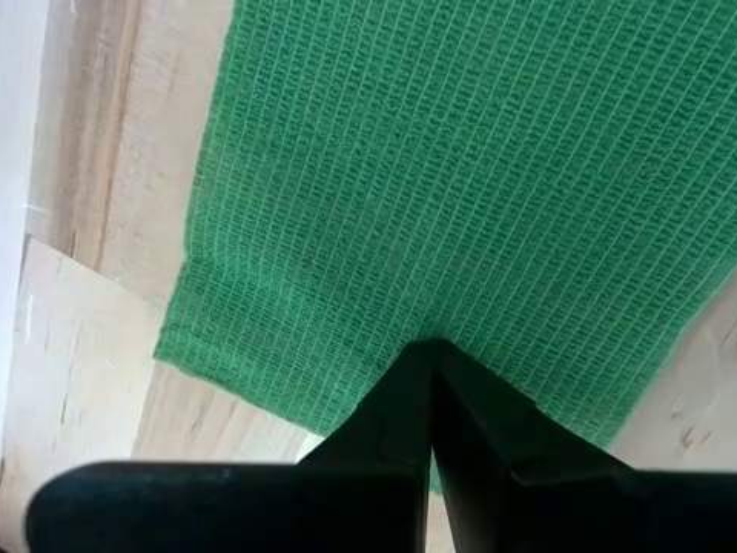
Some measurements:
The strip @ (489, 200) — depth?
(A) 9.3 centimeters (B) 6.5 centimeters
(A) 9.3 centimeters
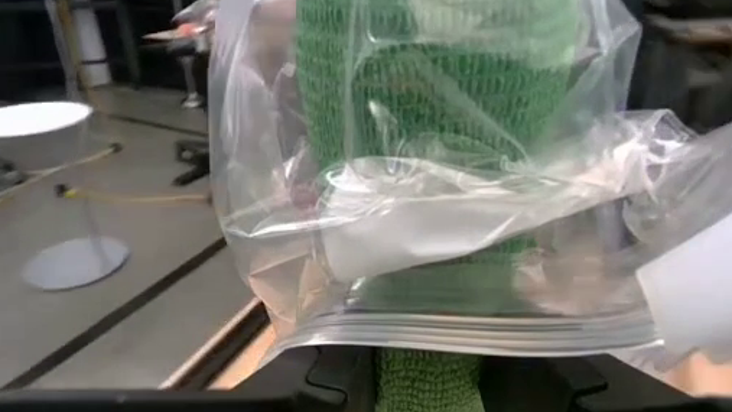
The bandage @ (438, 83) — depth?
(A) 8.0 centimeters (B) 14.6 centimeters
(A) 8.0 centimeters
